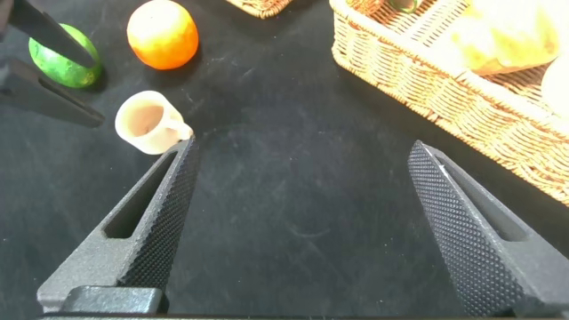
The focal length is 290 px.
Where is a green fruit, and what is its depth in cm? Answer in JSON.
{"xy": [74, 76], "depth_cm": 32.1}
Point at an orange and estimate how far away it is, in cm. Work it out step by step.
Position in the image: (161, 29)
Endpoints: (127, 34), (197, 34)
Size in the image = 197 - 127 = 70 px
Real size ≈ 7.3 cm
Depth = focal length * real size / size in the image = 290 * 7.3 / 70 = 30.2 cm
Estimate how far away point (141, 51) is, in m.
0.305
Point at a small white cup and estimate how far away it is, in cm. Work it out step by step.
Position in the image: (148, 111)
Endpoints: (131, 144), (172, 105)
Size in the image = sqrt((172 - 131)^2 + (144 - 105)^2) = 57 px
Real size ≈ 5.2 cm
Depth = focal length * real size / size in the image = 290 * 5.2 / 57 = 26.5 cm
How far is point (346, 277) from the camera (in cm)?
22.6
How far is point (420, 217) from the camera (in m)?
0.232
